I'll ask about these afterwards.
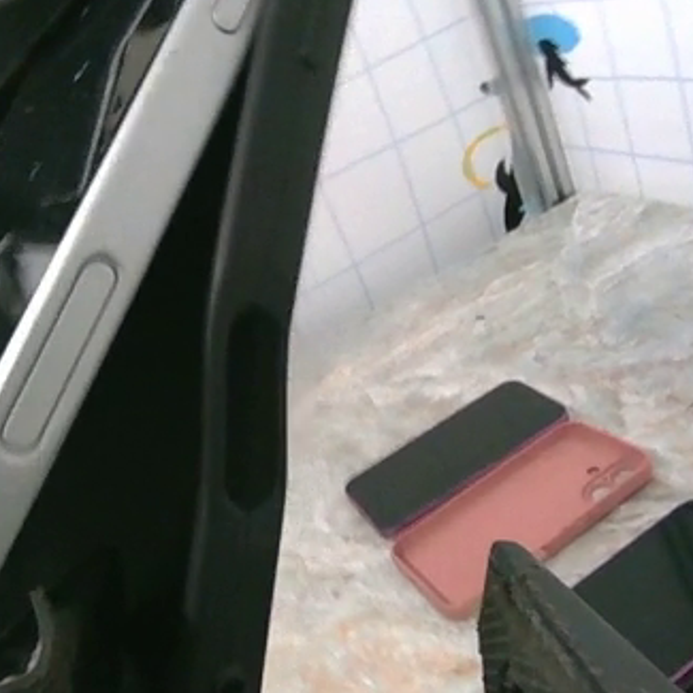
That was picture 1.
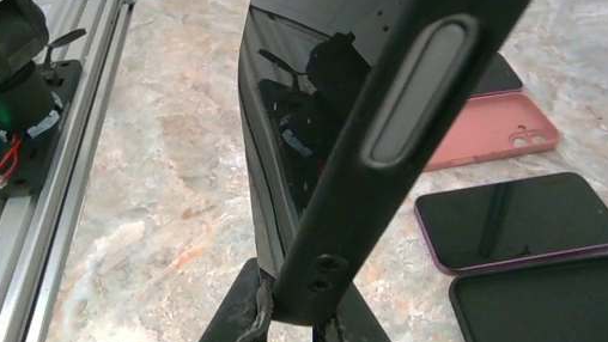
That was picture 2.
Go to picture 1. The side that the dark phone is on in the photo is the right.
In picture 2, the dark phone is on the right.
